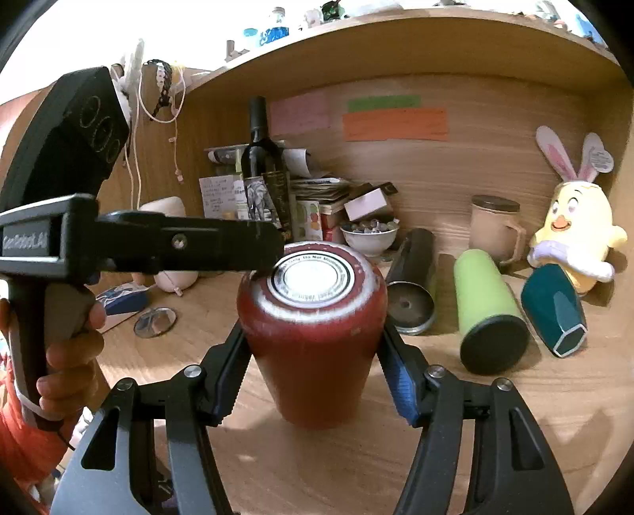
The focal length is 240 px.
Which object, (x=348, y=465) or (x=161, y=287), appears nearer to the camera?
(x=348, y=465)

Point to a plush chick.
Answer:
(575, 234)

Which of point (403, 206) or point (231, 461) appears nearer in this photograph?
point (231, 461)

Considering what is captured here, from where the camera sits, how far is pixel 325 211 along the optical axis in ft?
1.359

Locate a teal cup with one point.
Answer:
(555,313)

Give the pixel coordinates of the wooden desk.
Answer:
(568, 403)

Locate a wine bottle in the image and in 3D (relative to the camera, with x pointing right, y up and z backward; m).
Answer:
(264, 170), at (-0.074, 0.141, -0.351)

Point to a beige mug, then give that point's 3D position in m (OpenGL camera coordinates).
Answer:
(495,230), at (0.279, 0.050, -0.291)

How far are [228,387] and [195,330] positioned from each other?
0.754ft

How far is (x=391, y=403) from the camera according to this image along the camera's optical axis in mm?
161

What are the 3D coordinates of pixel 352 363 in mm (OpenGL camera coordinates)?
(16, -39, -89)

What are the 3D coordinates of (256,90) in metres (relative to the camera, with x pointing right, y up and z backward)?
(-0.113, 0.353, -0.401)

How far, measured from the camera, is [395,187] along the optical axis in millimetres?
441

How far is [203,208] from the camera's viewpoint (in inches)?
18.77

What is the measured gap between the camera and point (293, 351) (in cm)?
8.1

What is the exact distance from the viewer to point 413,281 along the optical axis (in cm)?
22.2

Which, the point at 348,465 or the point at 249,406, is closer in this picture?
the point at 348,465

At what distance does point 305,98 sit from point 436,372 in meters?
0.551

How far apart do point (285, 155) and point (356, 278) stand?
353 millimetres

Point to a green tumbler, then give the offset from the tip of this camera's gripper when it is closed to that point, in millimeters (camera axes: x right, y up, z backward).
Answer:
(487,309), offset (140, -1, -27)

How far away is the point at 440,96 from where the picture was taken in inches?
12.59

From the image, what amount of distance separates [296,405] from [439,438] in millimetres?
81

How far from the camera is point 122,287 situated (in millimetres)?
329
